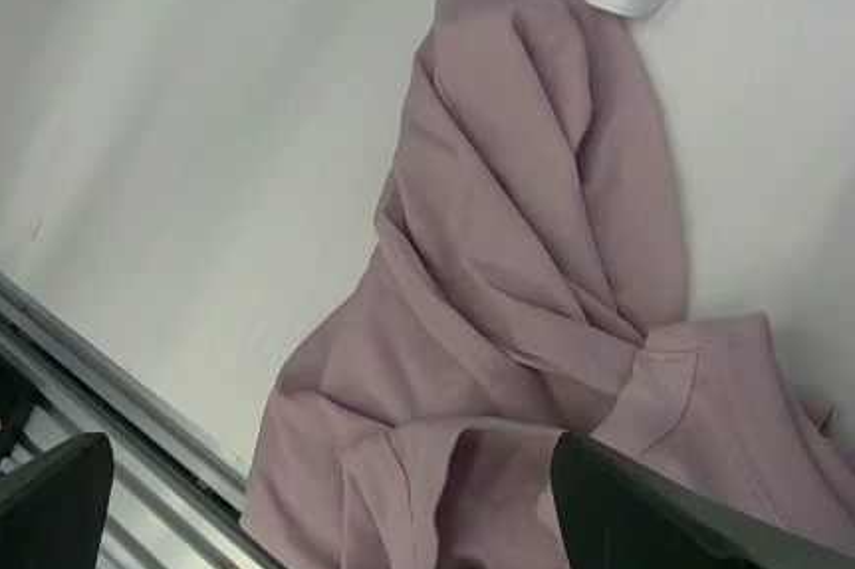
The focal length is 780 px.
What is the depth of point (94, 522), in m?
0.140
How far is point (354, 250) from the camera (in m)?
0.425
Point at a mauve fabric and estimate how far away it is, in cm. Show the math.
Pixel: (514, 312)
Endpoints: (250, 480), (684, 251)
Apparent size = √((684 - 250)² + (480 - 251)²) = 491 px
Real size ≈ 23.3 cm
Depth = focal length · real size / apparent size = 780 · 23.3 / 491 = 37.0 cm
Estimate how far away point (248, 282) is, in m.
0.455
